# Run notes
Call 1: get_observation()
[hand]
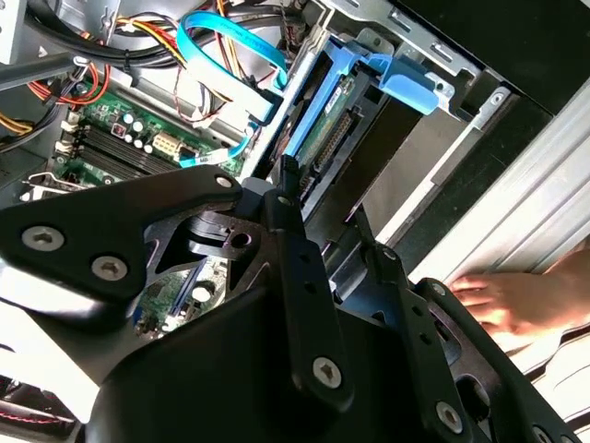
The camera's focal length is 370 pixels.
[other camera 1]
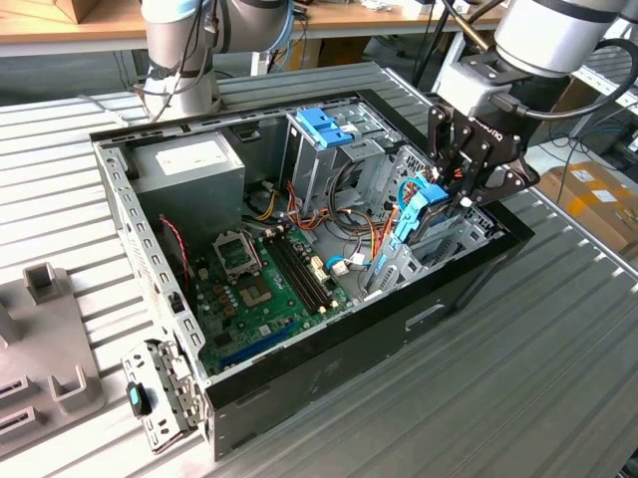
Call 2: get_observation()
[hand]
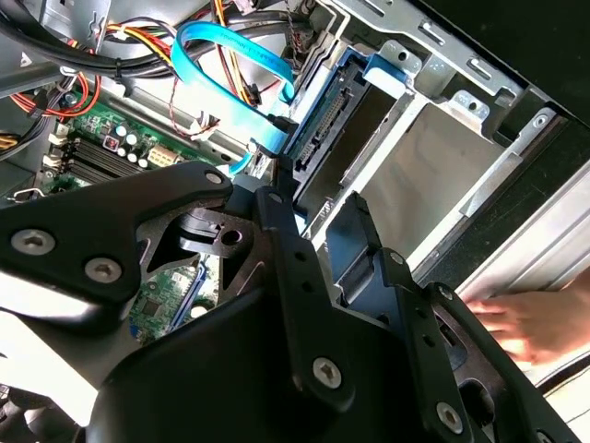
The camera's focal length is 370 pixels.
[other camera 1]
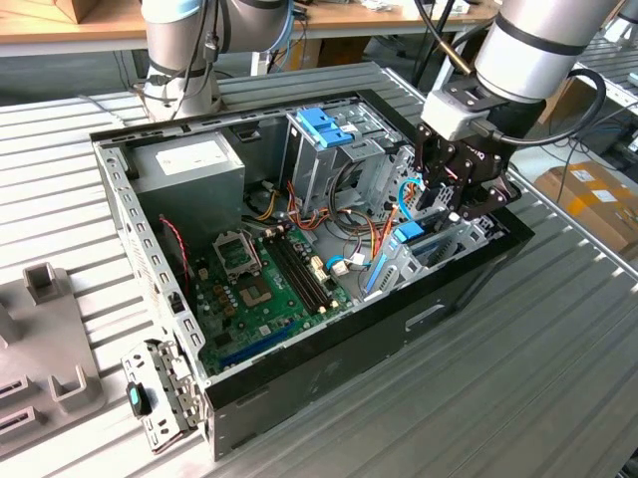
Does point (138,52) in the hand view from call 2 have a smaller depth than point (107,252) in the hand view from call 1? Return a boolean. false
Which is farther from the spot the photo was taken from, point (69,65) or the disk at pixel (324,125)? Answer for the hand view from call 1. point (69,65)
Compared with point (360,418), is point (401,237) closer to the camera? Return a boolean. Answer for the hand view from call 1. false
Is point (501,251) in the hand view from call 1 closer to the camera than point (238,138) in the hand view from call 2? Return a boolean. false
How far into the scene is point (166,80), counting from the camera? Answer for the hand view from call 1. 12.2 inches
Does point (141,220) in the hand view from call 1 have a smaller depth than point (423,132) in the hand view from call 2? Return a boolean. true
